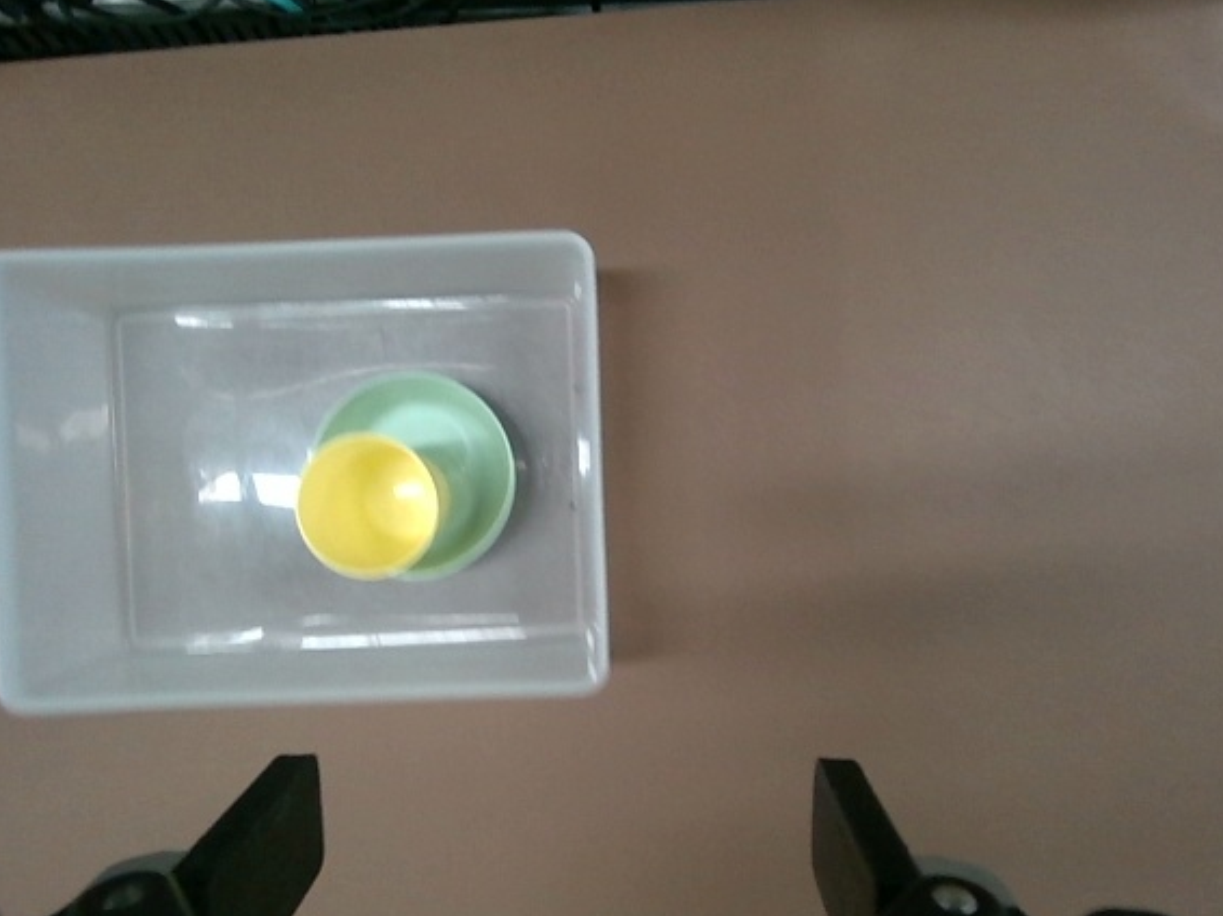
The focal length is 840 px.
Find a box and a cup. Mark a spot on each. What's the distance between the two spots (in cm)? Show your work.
Box: at (55, 487), depth ~ 48.2 cm
Cup: at (368, 504), depth ~ 45.9 cm
Offset in the image plane ~ 19.0 cm
Depth offset = 48.2 - 45.9 = 2.3 cm
Straight-line distance = sqrt(offset in the image plane**2 + depth offset**2) = sqrt(19.0**2 + 2.3**2) = 19.1 cm
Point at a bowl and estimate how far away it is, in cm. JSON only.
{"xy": [474, 454], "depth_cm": 53.6}
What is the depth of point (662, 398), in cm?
53.8
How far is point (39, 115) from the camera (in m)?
0.528
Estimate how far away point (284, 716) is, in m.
0.538
